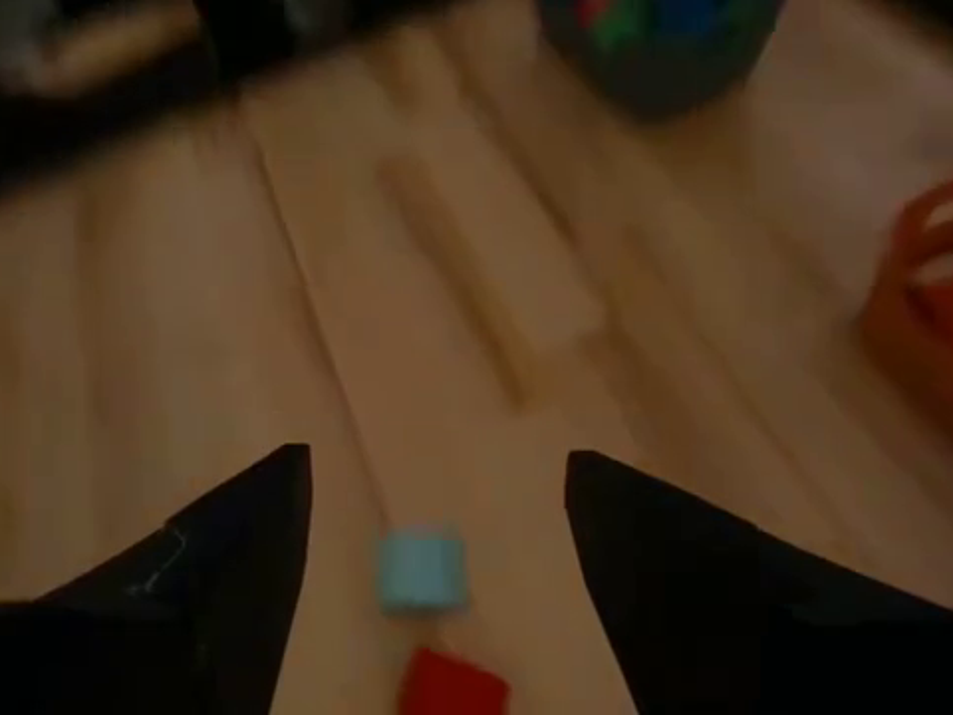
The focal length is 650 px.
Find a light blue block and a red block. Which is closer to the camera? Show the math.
Light blue block: pixel (421, 555), depth ≈ 26.1 cm
Red block: pixel (447, 678), depth ≈ 23.5 cm
Compare the depths: 23.5 < 26.1
Closer: red block
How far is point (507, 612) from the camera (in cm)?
26.0
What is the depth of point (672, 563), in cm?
7.4
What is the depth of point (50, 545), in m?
0.324
